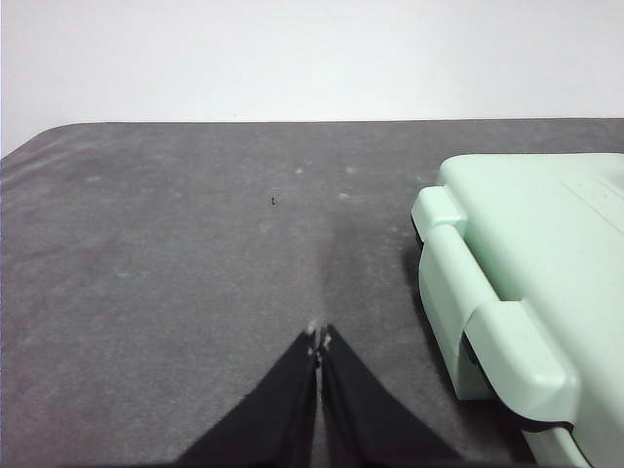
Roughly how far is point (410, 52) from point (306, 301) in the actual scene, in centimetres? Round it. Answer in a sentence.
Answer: The 3D distance between point (410, 52) and point (306, 301) comes to 48 centimetres.
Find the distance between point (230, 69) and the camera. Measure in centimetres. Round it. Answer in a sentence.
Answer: The distance between the lens and point (230, 69) is 65 centimetres.
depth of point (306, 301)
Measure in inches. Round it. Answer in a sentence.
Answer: The distance from the camera to point (306, 301) is 13 inches.
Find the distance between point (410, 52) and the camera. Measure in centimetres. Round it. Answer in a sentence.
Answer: The estimated depth of point (410, 52) from the camera is 66 centimetres.
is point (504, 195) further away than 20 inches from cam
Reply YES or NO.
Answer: NO
